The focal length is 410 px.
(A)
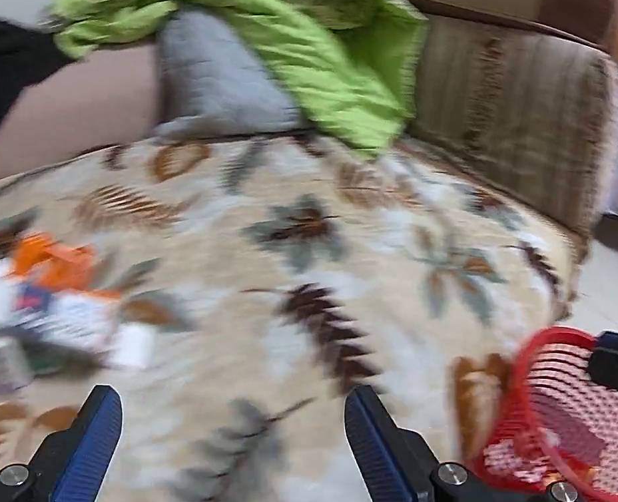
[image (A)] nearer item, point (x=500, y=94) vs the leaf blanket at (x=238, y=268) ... The leaf blanket at (x=238, y=268)
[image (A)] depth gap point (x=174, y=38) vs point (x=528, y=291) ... 0.233 m
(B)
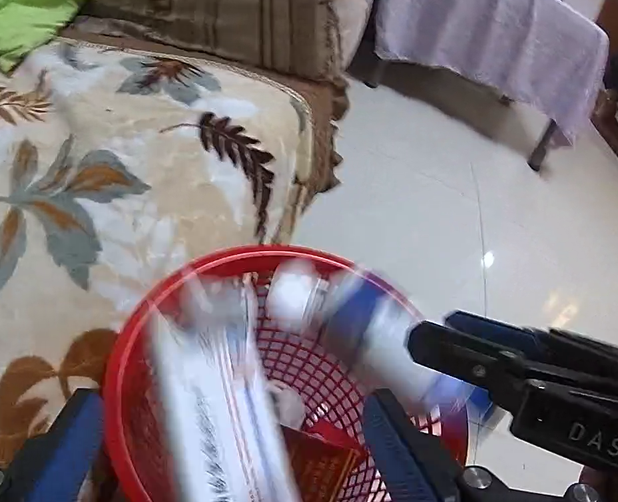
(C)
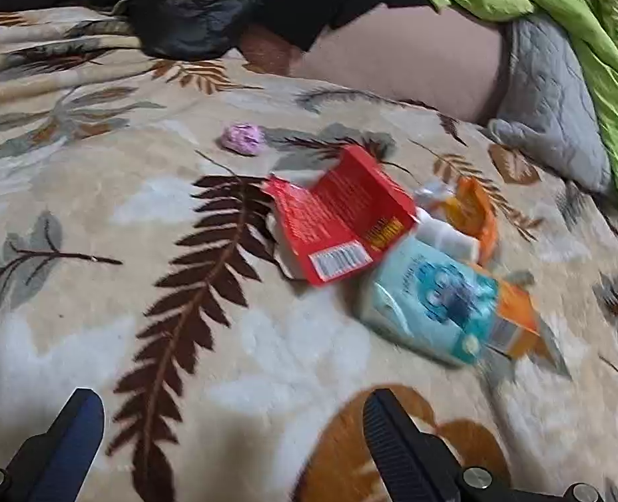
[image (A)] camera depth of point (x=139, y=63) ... 0.694 m
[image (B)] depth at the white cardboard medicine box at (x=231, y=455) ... 0.135 m
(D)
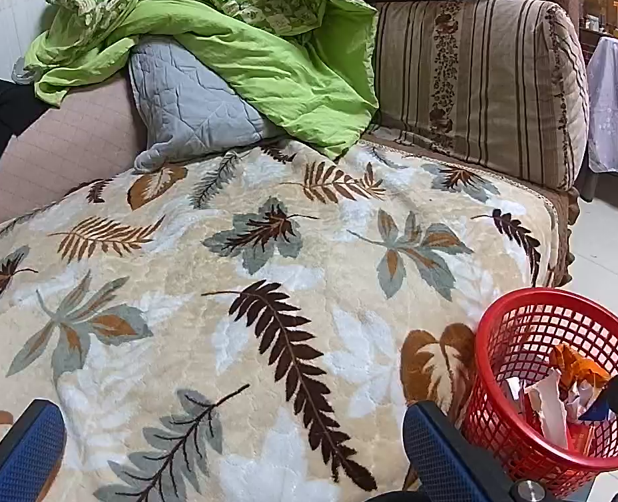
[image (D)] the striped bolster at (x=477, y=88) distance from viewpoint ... 0.669 m
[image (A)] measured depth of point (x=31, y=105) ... 0.554 m
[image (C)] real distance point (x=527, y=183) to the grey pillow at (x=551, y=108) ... 0.180 m
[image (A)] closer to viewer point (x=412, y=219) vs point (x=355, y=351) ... Point (x=355, y=351)
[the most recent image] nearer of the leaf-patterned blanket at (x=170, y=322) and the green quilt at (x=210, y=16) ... The leaf-patterned blanket
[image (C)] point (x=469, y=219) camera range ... 0.255 m
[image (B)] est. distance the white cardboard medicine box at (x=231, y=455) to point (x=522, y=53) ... 1.809 m
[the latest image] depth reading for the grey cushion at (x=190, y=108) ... 0.706 m
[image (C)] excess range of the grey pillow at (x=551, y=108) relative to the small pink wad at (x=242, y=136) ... 0.254 m
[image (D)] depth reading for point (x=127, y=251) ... 0.469 m
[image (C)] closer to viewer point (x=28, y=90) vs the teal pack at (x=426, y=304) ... The teal pack at (x=426, y=304)
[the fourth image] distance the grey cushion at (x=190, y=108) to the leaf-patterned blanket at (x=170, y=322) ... 0.487 m
